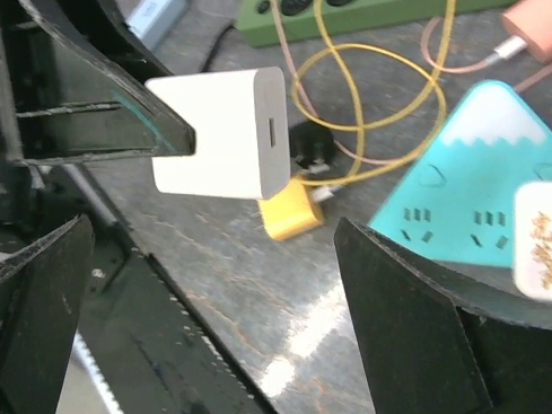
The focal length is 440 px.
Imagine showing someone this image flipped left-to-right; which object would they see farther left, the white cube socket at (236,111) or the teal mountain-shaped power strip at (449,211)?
the teal mountain-shaped power strip
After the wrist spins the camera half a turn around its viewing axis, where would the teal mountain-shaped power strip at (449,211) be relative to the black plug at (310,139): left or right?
left
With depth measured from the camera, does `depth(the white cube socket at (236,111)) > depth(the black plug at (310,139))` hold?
no
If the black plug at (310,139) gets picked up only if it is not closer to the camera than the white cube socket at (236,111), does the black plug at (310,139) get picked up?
yes
